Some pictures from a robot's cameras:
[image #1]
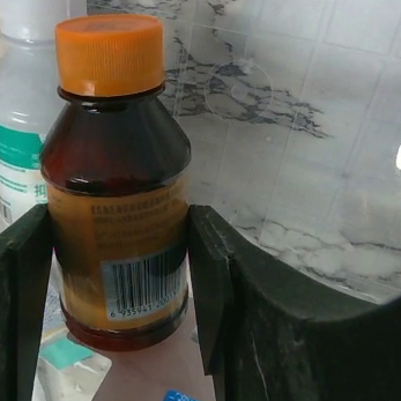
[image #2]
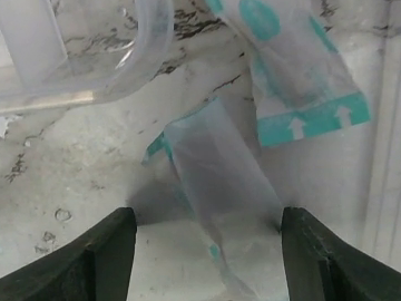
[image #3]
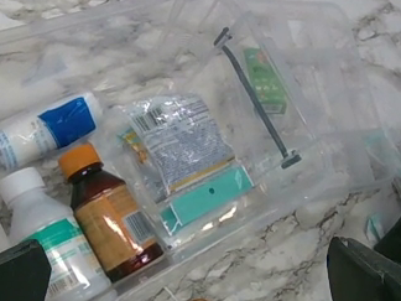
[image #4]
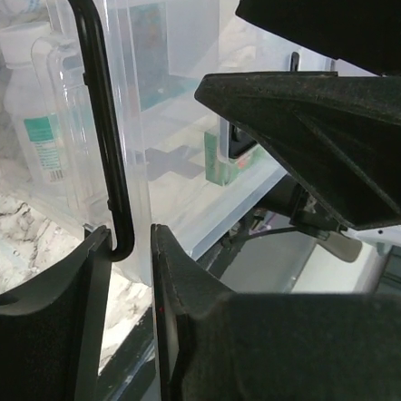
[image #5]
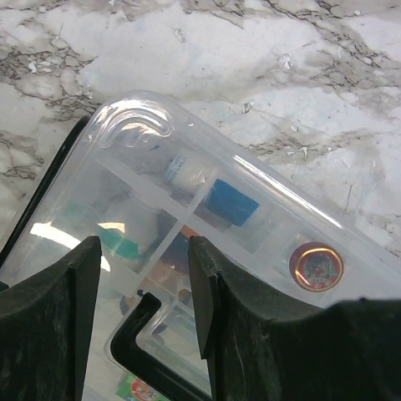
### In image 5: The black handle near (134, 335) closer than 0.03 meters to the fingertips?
nope

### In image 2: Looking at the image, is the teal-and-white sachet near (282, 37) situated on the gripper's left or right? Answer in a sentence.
Aligning the TCP with the teal-and-white sachet near (282, 37) requires a shift to the right.

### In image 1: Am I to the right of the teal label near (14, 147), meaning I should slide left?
yep

